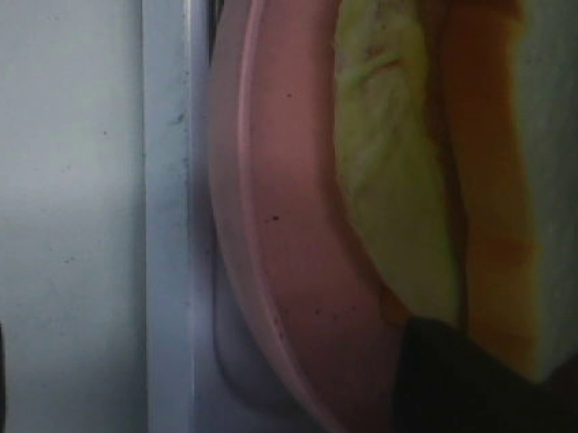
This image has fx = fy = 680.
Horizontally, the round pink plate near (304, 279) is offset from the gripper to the right.
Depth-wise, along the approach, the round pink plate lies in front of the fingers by 2.9in.
